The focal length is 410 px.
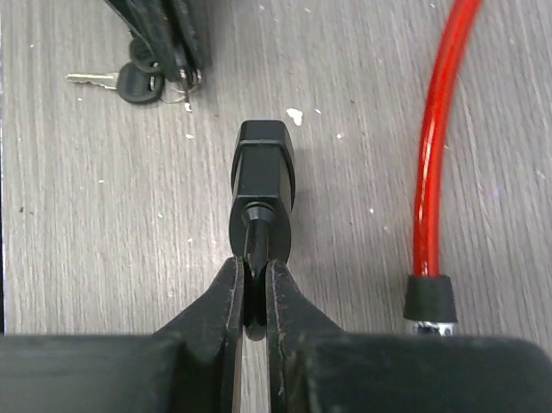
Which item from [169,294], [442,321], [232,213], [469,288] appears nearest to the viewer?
[232,213]

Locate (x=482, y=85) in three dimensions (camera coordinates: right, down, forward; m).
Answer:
(0.109, -0.064, 0.220)

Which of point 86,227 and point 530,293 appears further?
point 86,227

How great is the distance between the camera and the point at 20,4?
0.875ft

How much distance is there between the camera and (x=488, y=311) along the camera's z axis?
0.207 m

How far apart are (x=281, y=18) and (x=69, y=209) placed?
0.171 m

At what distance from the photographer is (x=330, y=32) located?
0.772 ft

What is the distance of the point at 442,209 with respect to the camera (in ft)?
0.708

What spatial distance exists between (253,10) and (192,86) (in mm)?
58

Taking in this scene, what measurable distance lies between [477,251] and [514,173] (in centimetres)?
4.4

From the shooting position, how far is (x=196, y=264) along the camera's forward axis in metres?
0.230

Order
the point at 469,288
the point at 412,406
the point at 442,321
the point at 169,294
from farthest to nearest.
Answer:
the point at 169,294 → the point at 469,288 → the point at 442,321 → the point at 412,406

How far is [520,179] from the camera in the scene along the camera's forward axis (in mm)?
212

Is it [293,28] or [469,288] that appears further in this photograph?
[293,28]

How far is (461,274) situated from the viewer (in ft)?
0.691

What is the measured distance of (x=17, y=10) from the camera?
267 mm

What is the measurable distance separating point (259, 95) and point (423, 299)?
0.140 m

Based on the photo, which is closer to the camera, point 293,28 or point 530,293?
point 530,293

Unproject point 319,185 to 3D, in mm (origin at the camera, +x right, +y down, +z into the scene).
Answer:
(24, -12, 226)

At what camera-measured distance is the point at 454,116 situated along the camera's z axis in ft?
0.724

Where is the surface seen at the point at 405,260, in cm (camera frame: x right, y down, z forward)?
(6.8, 2.9, 21.5)

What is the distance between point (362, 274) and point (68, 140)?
194mm

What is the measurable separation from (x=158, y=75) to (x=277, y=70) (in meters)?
0.071
